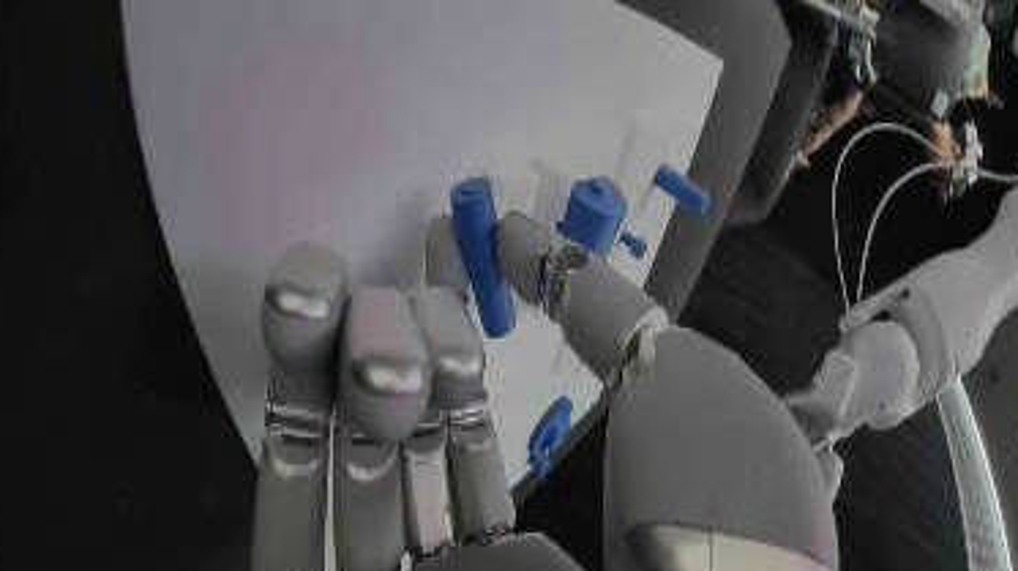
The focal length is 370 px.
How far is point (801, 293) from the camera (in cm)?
202.7
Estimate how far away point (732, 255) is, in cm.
198.8
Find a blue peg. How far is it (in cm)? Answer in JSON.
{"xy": [484, 252], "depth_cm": 13.4}
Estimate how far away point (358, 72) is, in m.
0.09
